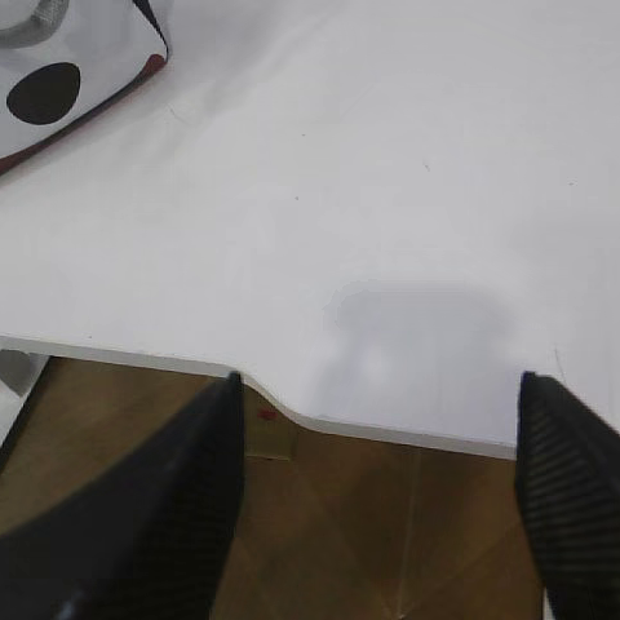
Forward gap along the approach axis between gripper tips and the curved cut-out at pixel [355, 426] (centimetres)?
Answer:
approx. 17.3 centimetres
How far apart are the fingertips and the lunch bag at pixel [60, 78] (centimetres)?
Answer:
approx. 42.3 centimetres
sideways move needed to align with the curved cut-out at pixel [355, 426] (centimetres)?
Answer:
left: 0.9 centimetres
Estimate the vertical offset, in the gripper's own frame, from the end-effector axis to the curved cut-out at pixel [355, 426]. Give it in centimetres.
Answer:
down: 13.1 centimetres
